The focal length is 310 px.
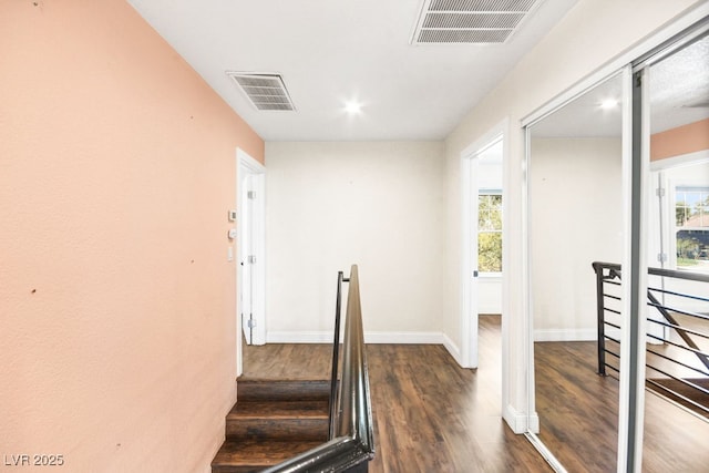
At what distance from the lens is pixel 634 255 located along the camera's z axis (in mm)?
1373

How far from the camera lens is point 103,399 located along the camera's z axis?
52.5 inches

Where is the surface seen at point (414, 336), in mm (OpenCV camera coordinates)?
(783, 1293, 4074)

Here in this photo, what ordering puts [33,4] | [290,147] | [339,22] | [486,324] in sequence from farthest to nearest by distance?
[486,324] → [290,147] → [339,22] → [33,4]

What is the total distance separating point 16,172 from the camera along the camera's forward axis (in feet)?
3.23

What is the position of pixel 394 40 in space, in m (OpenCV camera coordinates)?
(0.24, -1.15, 1.85)

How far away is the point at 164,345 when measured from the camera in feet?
5.83

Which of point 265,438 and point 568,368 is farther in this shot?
point 265,438

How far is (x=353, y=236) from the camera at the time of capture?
13.4ft

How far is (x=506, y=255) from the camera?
7.67 ft

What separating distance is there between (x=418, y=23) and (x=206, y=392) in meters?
2.77

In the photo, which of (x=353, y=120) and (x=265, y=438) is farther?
(x=353, y=120)

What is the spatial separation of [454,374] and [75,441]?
2.96 m

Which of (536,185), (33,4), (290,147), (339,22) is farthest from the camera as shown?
(290,147)

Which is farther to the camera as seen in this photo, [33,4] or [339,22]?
[339,22]

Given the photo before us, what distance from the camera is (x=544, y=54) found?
187 centimetres

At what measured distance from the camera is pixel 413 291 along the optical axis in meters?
4.10

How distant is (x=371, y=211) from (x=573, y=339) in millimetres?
2645

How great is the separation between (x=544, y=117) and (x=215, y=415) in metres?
3.17

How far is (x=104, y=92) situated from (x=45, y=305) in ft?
2.96

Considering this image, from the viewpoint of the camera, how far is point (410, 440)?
2229 mm

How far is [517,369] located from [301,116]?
2.86 metres

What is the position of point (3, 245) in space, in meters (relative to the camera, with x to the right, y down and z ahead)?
(-1.06, 0.03, 0.95)
